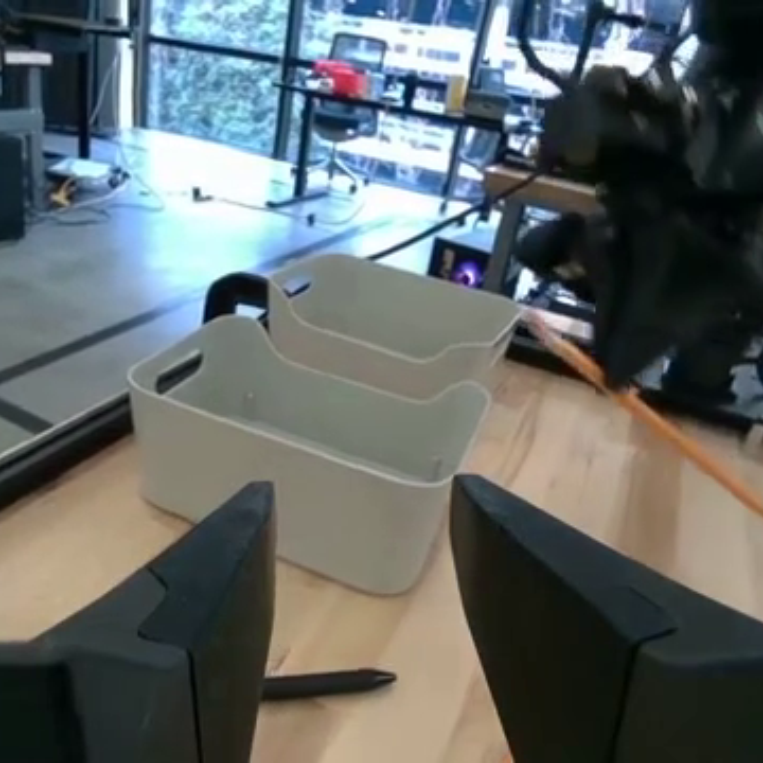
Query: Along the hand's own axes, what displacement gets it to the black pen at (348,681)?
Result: Right 1.3 centimetres / down 17.8 centimetres / forward 15.2 centimetres
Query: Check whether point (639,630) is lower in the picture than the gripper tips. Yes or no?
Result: Yes
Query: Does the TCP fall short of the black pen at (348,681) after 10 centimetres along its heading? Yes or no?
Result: Yes
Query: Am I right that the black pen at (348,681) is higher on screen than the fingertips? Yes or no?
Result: No
